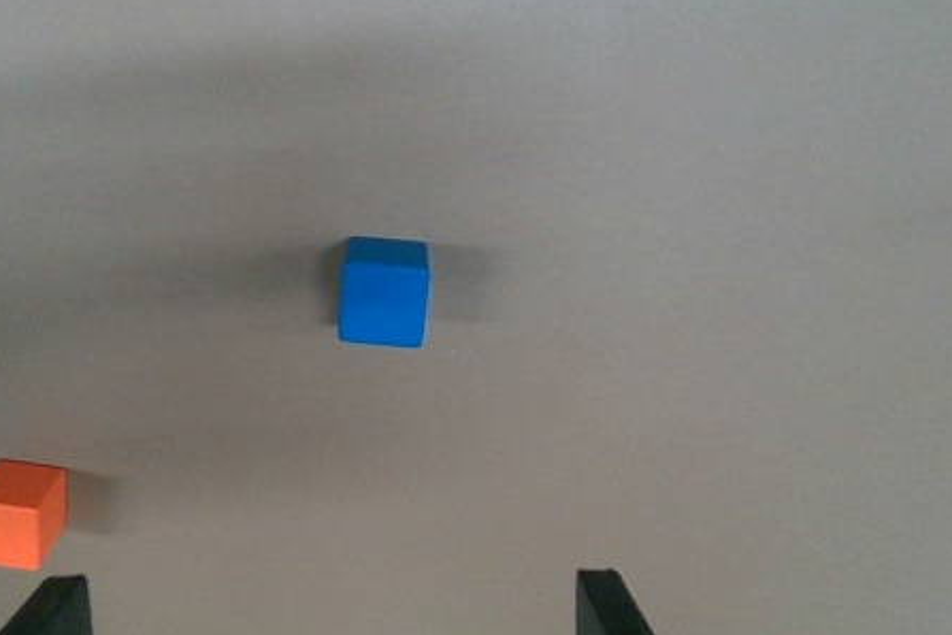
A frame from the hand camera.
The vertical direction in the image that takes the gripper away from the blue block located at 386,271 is down.
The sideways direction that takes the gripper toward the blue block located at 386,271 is right.
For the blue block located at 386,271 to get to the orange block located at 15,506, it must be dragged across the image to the left.
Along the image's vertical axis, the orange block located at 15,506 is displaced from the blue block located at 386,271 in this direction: down.
